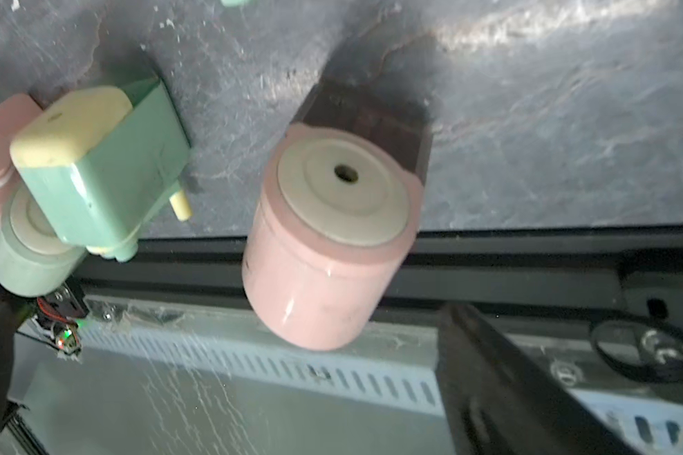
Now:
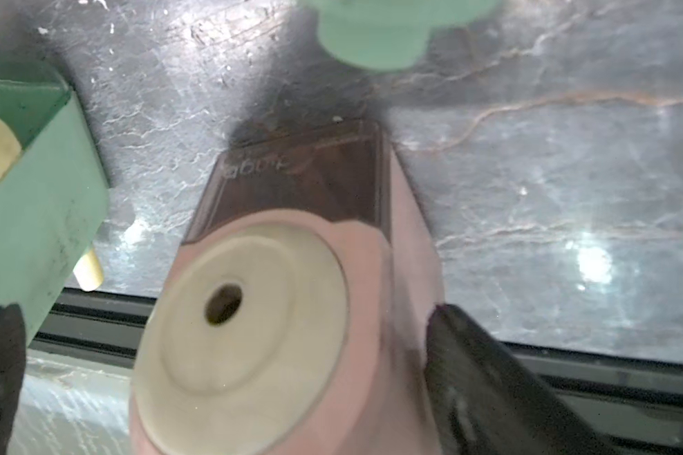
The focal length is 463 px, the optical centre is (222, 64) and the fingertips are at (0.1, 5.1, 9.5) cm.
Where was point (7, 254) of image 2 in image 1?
[127, 163]
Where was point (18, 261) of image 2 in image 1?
[133, 168]
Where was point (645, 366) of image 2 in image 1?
[561, 233]
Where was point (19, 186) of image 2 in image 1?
[132, 126]
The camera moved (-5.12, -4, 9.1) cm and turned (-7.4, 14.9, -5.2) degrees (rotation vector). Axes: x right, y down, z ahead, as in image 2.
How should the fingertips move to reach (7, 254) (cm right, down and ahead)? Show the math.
Match in image 1: (127, 163)
Lens distortion: small
Without the rotation = (127, 163) rotated by (7.4, -14.9, 5.2) degrees = (-12, 93)
Disparity in y = 93 - 254 = -161 px
Pixels from centre = 93 - 64 = 29 px
Depth = (focal length * move down - pixels from centre * move ahead) / disparity = (463 * (-4) - 29 * 9.1) / (-161) = (-1852 - 263.9) / (-161) = -2115.9 / (-161) = 13.1 cm
Right of the camera: about -6.1 cm
Down from the camera: about 5.0 cm
Offset = (right, down, depth) - fingertips = (-6.1, 5.0, 13.1) - (0.1, 5.1, 9.5) = (-6.2, -0.1, 3.6) cm
Between the fingers? no
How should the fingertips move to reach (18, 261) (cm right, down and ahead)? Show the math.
Match in image 1: (133, 168)
Lens distortion: small
Without the rotation = (133, 168) rotated by (7.4, -14.9, 5.2) degrees = (-6, 98)
Disparity in y = 98 - 261 = -163 px
Pixels from centre = 98 - 64 = 34 px
Depth = (focal length * move down - pixels from centre * move ahead) / disparity = (463 * (-4) - 34 * 9.1) / (-163) = (-1852 - 309.4) / (-163) = -2161.4 / (-163) = 13.3 cm
Right of the camera: about -5.9 cm
Down from the camera: about 5.3 cm
Offset = (right, down, depth) - fingertips = (-5.9, 5.3, 13.3) - (0.1, 5.1, 9.5) = (-6.0, 0.2, 3.8) cm
Between the fingers? no
